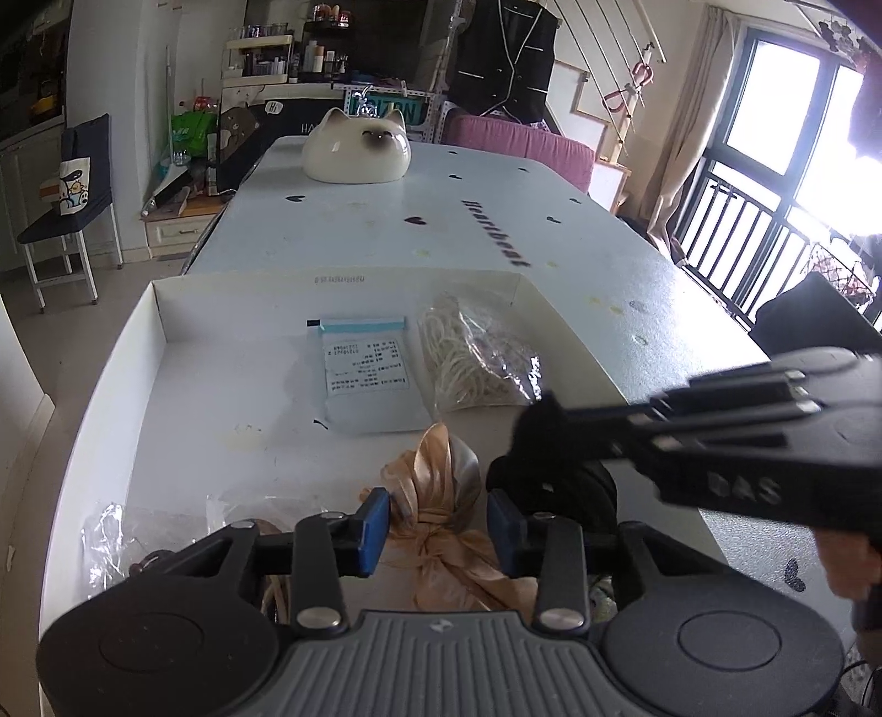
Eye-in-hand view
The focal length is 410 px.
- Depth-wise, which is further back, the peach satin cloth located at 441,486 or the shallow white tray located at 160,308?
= shallow white tray
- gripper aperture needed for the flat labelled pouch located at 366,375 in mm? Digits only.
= 53
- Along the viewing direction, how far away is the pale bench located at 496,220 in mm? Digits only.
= 542
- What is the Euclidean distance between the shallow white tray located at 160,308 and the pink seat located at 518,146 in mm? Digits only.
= 1863
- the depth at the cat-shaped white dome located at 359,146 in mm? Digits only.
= 524
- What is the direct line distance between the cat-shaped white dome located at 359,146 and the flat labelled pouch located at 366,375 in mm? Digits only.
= 465
